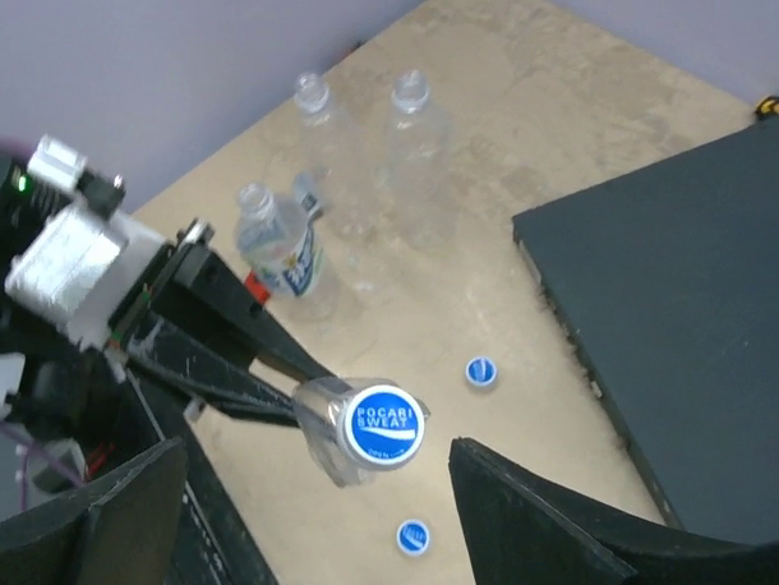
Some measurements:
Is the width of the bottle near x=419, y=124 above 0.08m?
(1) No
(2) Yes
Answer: 1
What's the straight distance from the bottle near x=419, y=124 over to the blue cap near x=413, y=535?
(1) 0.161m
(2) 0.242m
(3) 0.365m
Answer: 3
